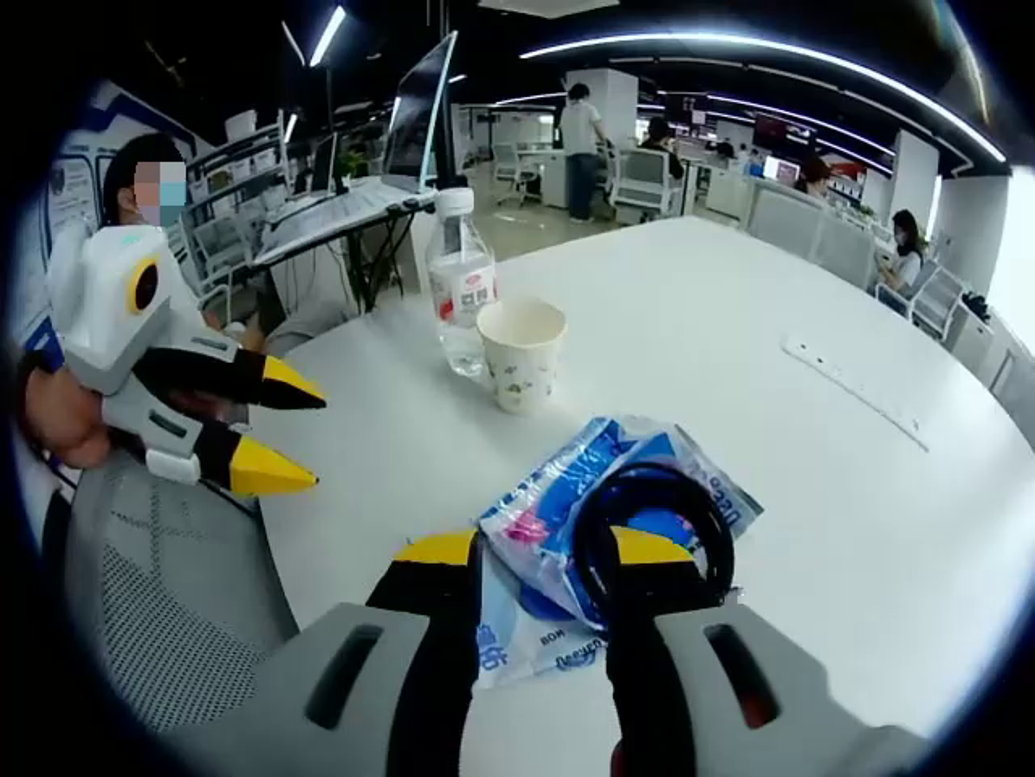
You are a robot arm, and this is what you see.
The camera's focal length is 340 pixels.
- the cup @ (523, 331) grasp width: 5.4 cm
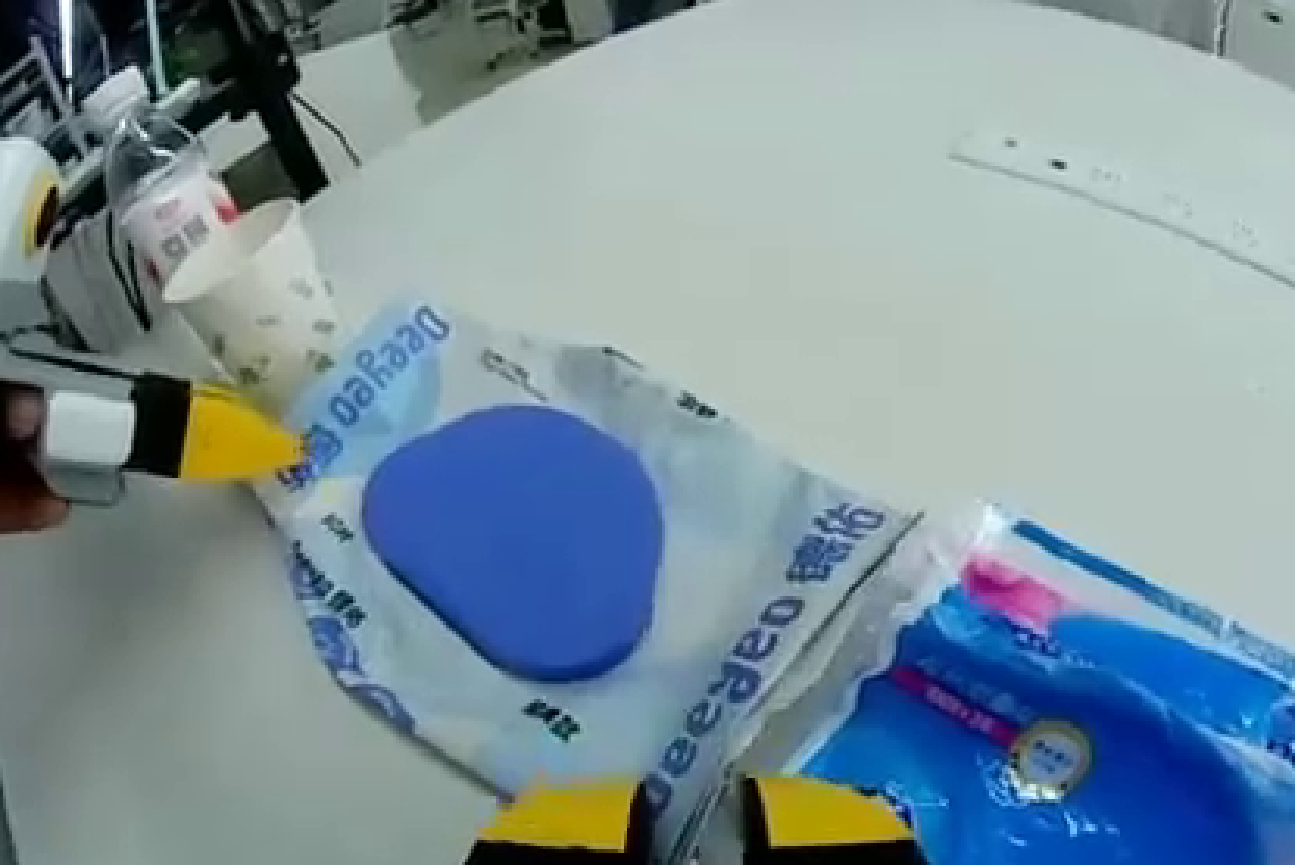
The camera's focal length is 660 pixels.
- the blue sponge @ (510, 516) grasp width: 7.0 cm
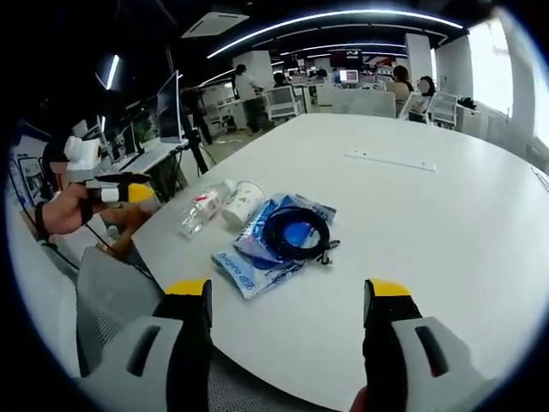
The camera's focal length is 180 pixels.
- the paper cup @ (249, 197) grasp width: 4.9 cm
